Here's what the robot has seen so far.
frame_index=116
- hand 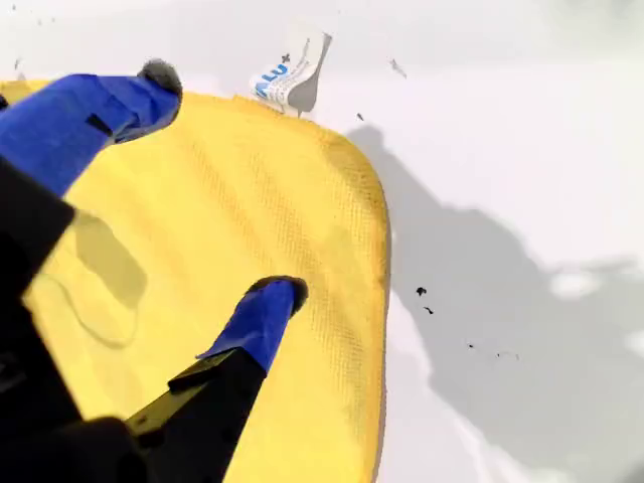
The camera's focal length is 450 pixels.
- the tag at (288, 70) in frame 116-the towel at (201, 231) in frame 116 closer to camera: the tag
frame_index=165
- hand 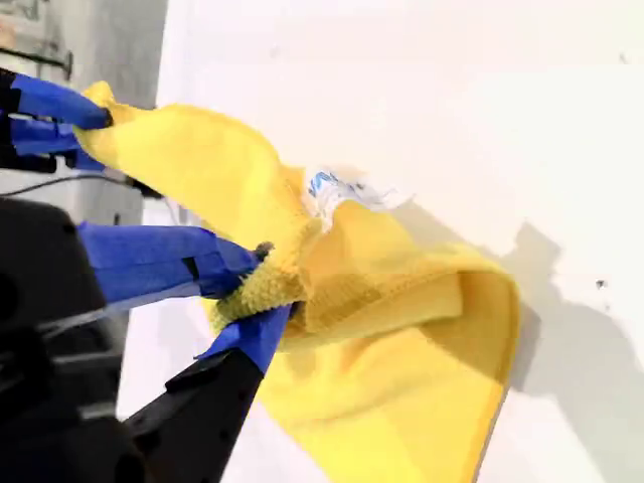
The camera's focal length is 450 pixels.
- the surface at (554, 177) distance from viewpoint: 0.183 meters
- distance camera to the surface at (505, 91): 0.200 meters
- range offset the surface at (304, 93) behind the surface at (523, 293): 0.113 meters
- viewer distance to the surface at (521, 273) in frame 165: 0.192 meters
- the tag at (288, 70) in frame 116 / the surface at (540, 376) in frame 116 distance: 0.149 meters
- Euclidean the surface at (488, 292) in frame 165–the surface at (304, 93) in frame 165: 0.184 meters
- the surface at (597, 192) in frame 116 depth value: 0.141 meters
